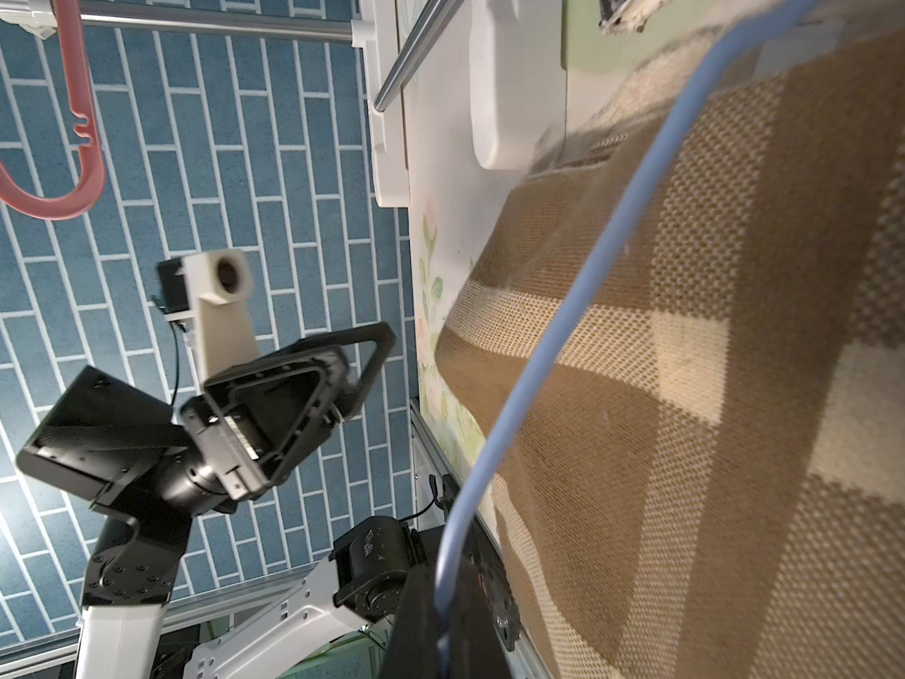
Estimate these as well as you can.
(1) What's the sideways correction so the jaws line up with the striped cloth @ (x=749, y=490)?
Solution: It comes to 2.9 in right.
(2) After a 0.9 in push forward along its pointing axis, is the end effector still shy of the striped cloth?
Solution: no
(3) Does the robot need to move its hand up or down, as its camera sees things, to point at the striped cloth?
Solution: The gripper should go up.
